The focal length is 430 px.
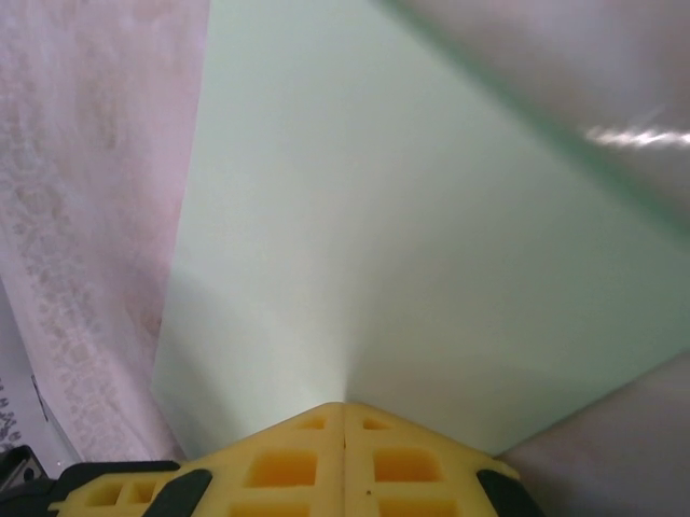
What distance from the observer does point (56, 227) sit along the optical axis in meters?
0.236

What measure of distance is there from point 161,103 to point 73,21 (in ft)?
0.198

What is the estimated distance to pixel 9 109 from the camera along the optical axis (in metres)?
0.237

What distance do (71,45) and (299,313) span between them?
0.433 ft

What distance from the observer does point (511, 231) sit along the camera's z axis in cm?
5.6

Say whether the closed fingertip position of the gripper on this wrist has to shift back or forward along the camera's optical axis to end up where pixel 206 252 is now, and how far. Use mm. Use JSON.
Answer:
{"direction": "forward", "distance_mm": 25}

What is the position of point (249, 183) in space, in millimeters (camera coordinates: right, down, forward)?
(-21, -18, 95)

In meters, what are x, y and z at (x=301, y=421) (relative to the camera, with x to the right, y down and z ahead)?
(-0.008, 0.030, 0.080)

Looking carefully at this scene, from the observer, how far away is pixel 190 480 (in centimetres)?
6.1

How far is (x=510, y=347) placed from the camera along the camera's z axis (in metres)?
0.061

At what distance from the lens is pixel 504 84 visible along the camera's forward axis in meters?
0.052

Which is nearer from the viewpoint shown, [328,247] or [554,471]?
[554,471]

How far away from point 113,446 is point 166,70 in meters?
0.287

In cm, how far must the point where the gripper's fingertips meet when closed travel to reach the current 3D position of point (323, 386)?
1.0

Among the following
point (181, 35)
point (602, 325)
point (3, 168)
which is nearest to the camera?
point (602, 325)

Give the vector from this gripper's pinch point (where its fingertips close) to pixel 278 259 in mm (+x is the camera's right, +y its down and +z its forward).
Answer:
(-16, -36, 2)

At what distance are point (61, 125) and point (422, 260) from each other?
18.2cm

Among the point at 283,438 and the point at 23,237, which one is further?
the point at 23,237

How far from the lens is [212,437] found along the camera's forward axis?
0.154 meters

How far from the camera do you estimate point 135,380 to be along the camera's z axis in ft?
0.686

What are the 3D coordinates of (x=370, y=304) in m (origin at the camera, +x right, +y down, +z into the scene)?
(0.005, 0.008, 0.079)

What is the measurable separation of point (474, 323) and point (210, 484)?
4.5 centimetres

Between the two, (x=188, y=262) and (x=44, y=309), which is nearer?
(x=188, y=262)

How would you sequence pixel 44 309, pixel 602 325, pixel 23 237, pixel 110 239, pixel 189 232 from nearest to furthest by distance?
pixel 602 325
pixel 189 232
pixel 110 239
pixel 23 237
pixel 44 309

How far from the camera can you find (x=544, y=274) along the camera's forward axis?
55 millimetres

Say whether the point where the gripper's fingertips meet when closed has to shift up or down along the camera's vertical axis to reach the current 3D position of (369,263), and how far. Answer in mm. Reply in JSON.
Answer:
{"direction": "up", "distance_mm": 35}

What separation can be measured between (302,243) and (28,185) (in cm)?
25.4
